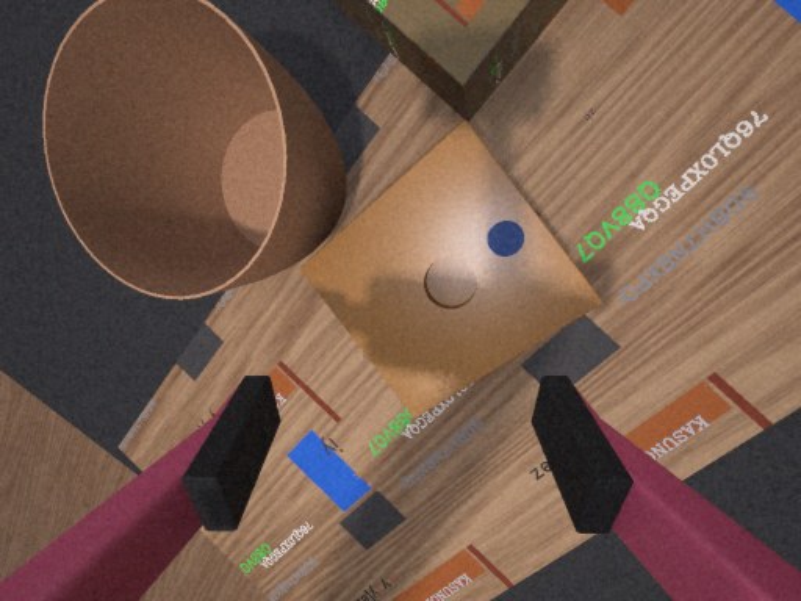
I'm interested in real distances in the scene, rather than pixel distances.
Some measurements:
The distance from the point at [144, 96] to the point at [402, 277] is 6 inches.
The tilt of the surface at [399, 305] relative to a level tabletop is 0 degrees.
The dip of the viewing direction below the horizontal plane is 73 degrees.
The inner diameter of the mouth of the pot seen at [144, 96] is 4 inches.
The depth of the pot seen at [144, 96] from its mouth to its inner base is 3 inches.
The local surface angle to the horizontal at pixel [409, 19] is 0 degrees.
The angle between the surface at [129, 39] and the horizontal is 88 degrees.
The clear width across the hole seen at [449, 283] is 1 inch.
